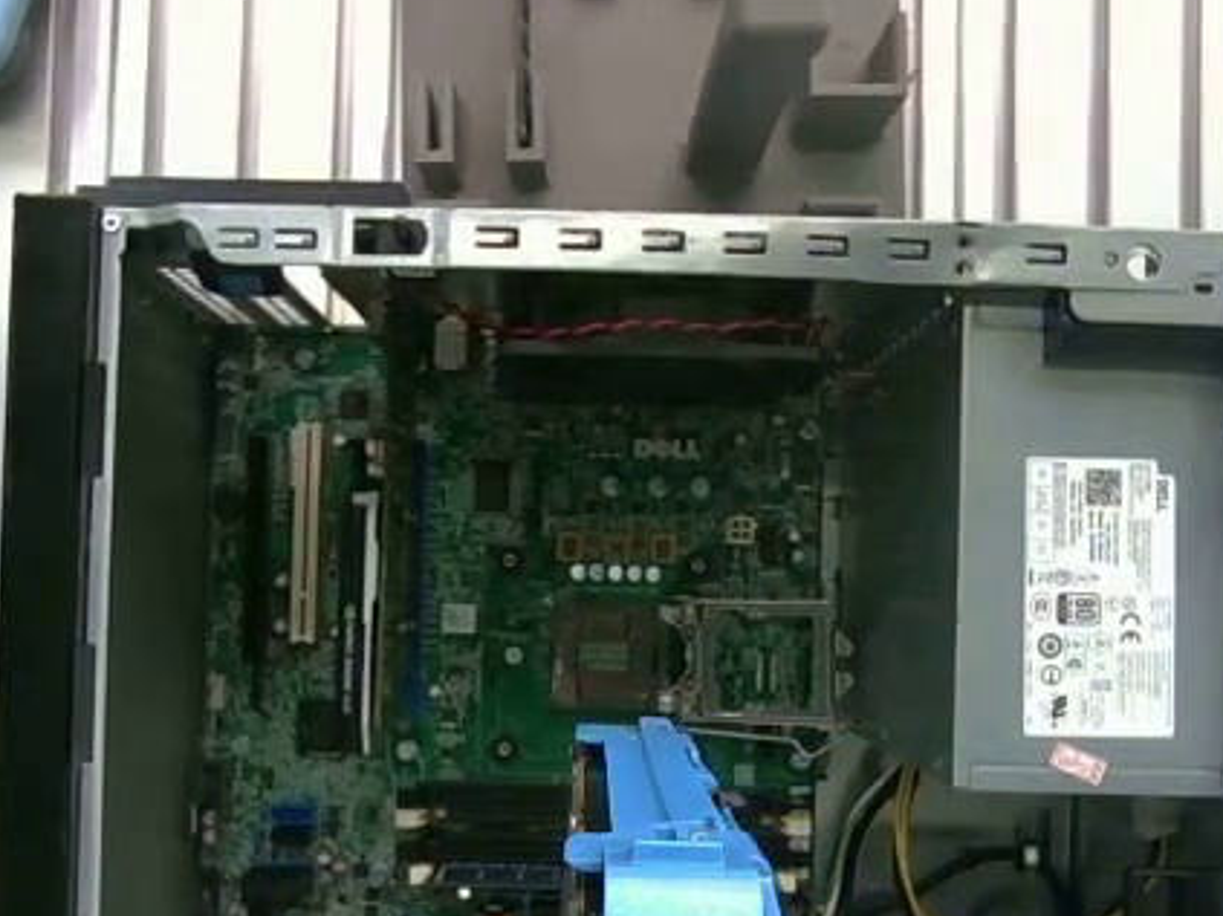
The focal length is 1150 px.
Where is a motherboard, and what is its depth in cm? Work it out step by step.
Pixel: (464, 567)
Endpoints: (210, 624), (843, 644)
Apparent span = √((843 − 210)² + (644 − 624)²) = 633 px
Physical span ≈ 24.7 cm
Distance = focal length × physical span ÷ apparent span = 1150 × 24.7 ÷ 633 = 44.9 cm
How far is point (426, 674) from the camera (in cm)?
45.5
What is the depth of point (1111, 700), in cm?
31.7
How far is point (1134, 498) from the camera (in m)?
0.319
